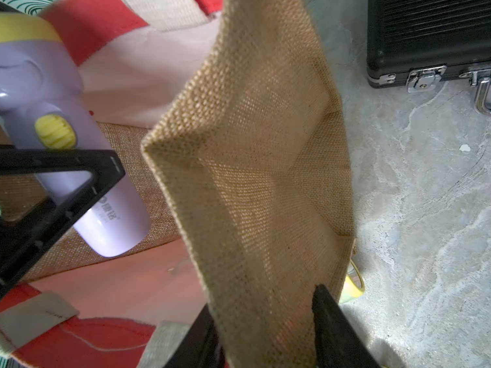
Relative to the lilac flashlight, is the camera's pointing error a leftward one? no
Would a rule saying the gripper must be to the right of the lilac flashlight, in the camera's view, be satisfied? yes
